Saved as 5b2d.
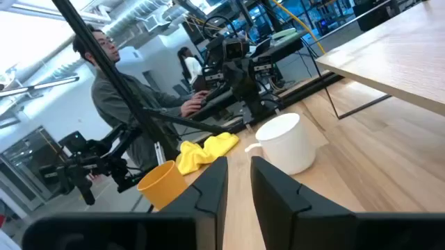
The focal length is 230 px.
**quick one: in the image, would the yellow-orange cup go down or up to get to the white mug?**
Up

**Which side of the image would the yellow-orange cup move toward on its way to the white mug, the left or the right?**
Right

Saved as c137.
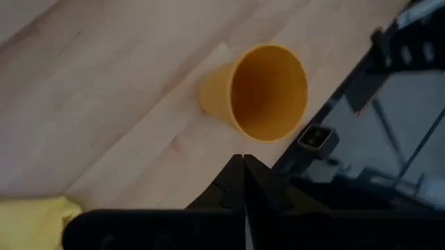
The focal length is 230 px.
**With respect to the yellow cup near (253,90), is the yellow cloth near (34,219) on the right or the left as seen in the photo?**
Left

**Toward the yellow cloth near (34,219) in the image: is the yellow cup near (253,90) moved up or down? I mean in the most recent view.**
Down

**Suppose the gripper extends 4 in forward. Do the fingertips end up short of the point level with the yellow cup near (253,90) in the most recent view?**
Yep

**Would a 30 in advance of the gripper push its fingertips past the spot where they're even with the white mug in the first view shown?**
Yep

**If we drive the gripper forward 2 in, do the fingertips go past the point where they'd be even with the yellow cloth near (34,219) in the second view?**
Nope

